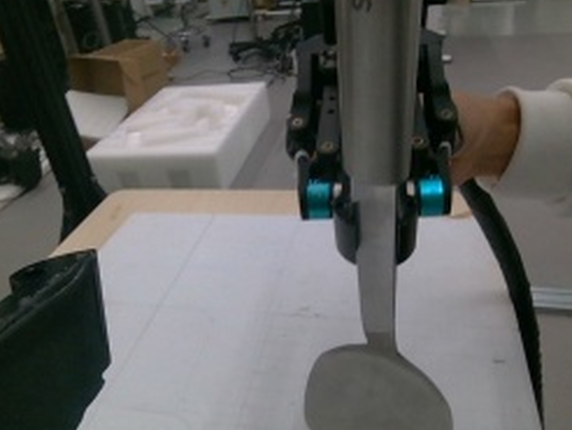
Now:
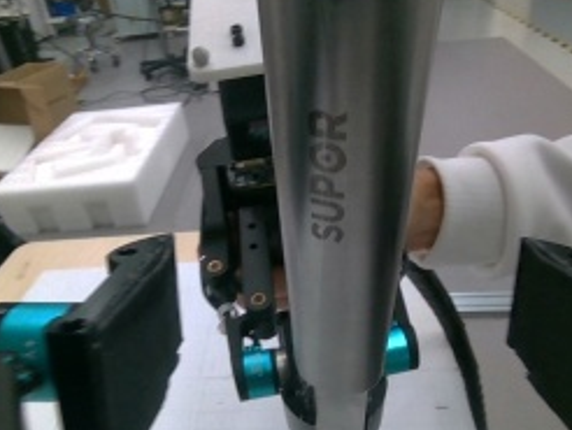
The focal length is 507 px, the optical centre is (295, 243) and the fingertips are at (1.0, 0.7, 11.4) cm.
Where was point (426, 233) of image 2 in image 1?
[498, 157]
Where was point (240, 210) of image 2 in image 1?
[325, 87]
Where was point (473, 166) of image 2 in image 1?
[555, 98]
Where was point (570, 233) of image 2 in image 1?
out of view
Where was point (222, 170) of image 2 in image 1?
[315, 56]
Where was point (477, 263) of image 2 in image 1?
[547, 198]
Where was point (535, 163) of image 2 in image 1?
out of view
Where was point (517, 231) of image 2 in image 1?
out of view
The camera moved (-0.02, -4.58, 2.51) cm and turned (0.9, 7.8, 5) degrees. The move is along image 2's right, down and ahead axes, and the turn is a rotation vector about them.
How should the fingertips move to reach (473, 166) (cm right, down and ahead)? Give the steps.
Same point in image 1: (555, 98)
Lens distortion: small
Corrected for the turn = (555, 98) rotated by (-0.9, -7.8, -5) degrees = (460, 96)
Parallax in y = 96 - 166 = -70 px
Pixels from centre = 96 - 243 = -147 px
Depth = (focal length · move down - pixels from centre · move ahead) / parallax = (507 · (-4.58) - (-147) · 2.51) / (-70) = (-2322.06 - (-368.97)) / (-70) = -1953.09 / (-70) = 27.9 cm
Right of the camera = (x - centre x) · depth / focal length = (473 - 295) · 27.9 / 507 = 9.8 cm
Down from the camera = (y - centre y) · depth / focal length = (166 - 243) · 27.9 / 507 = -4.2 cm
From the fingertips = (right, down, depth) - fingertips = (9.8, -4.2, 27.9) - (1.0, 0.7, 11.4) = (8.8, -4.9, 16.5) cm
Between the fingers? no
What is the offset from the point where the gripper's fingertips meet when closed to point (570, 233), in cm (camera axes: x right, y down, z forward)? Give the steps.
Same point in image 1: out of view, so can't triangulate
Depth ≈ 29.4 cm
Right of the camera ≈ 16.1 cm
Down from the camera ≈ -0.6 cm
From the fingertips = (right, down, depth) - fingertips = (16.1, -0.6, 29.4) - (1.0, 0.7, 11.4) = (15.1, -1.3, 18.0) cm
Between the fingers? no
